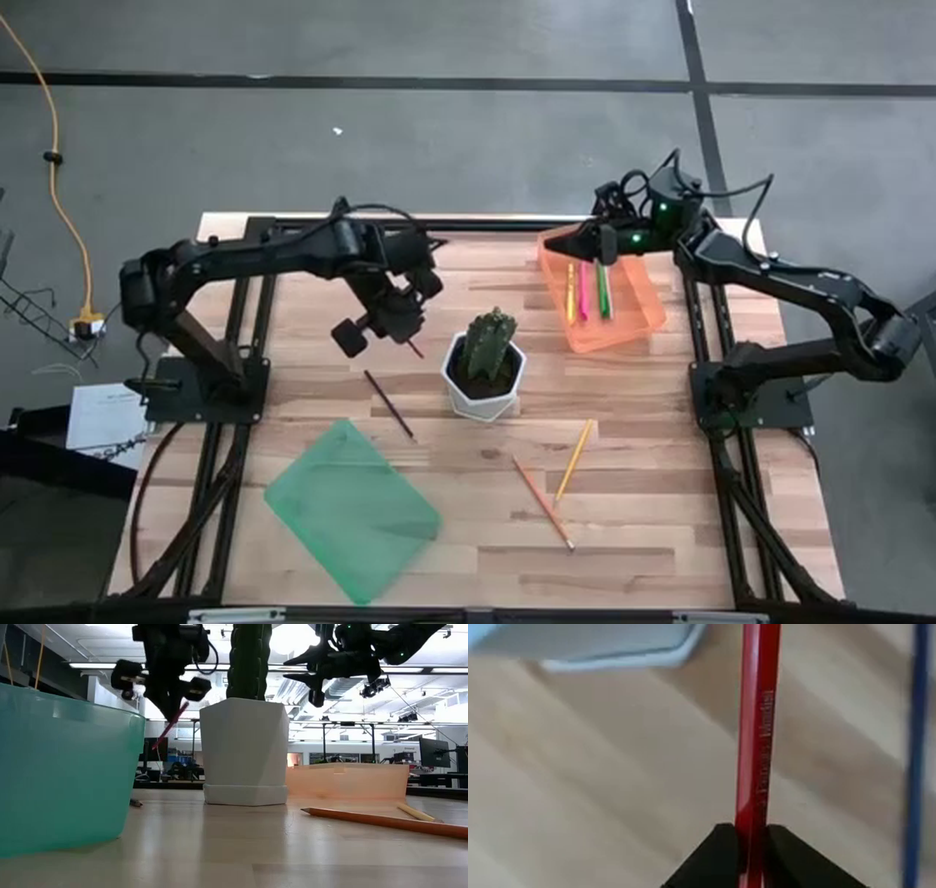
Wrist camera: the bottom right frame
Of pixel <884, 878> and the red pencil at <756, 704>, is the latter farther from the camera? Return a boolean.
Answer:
false
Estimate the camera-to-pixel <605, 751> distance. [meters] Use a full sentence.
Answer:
The depth of pixel <605, 751> is 0.258m.
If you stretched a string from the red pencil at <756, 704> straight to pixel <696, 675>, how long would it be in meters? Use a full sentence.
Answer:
The red pencil at <756, 704> and pixel <696, 675> are 0.160m apart.
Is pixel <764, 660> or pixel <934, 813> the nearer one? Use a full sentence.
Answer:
Weighing pixel <764, 660> against pixel <934, 813> for camera distance, the nearer is pixel <764, 660>.
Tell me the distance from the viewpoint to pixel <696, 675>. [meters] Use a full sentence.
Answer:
In this image, the depth of pixel <696, 675> is roughly 0.252m.
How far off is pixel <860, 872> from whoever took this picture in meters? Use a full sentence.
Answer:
The camera sees pixel <860, 872> at a depth of 0.244m.
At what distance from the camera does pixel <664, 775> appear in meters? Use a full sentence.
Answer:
From the viewpoint of this photo, pixel <664, 775> is 0.254m away.
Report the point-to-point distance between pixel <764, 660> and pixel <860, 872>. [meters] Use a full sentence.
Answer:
Pixel <860, 872> lies at a distance from pixel <764, 660> of about 0.183m.
